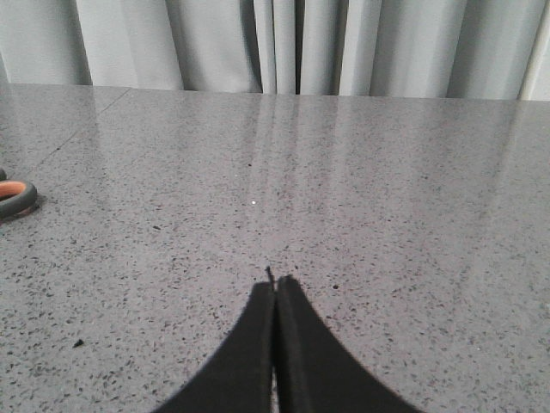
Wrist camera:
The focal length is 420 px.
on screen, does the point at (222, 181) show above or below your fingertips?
above
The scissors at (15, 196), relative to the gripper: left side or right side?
left
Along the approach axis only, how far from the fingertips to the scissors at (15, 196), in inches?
7 in
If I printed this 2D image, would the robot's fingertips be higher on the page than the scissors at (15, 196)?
no
